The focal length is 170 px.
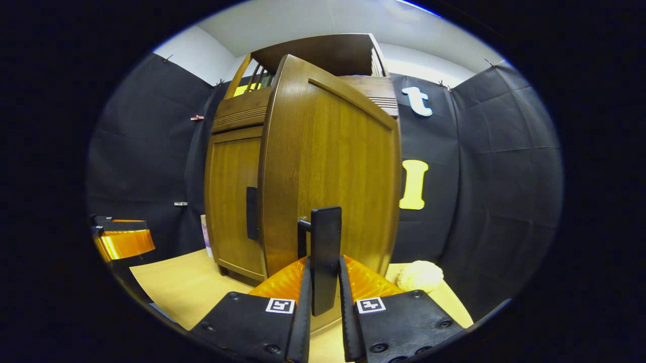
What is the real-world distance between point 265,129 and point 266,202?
6.7 centimetres

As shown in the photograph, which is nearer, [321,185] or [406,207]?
[321,185]

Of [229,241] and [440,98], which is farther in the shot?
[440,98]

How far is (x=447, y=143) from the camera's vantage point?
30.91 inches

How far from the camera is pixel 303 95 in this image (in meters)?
0.14

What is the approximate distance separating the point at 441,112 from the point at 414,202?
0.75 meters

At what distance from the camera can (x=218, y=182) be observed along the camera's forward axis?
40.5cm

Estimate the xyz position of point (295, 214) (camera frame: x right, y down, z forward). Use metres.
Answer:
(-0.025, 0.029, 0.140)

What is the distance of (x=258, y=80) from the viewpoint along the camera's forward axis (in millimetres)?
620

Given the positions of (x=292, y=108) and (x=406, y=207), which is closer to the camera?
(x=292, y=108)

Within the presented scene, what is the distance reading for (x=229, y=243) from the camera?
0.41 meters

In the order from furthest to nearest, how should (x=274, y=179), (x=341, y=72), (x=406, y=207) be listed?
(x=406, y=207), (x=341, y=72), (x=274, y=179)

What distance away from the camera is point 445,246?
31.72 inches

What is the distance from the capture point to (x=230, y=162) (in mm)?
397

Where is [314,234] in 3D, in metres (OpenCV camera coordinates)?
(-0.007, 0.039, 0.110)

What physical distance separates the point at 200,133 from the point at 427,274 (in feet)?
4.95

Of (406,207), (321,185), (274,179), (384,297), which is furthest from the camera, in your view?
(406,207)

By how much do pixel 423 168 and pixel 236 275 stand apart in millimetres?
1138

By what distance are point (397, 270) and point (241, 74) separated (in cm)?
124.5

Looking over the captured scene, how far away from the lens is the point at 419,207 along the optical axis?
84.6 cm

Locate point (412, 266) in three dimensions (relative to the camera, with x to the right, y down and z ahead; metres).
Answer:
(0.341, 0.354, 0.481)

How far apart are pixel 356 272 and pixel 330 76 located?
23.9 centimetres

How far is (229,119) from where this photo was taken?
39.7cm
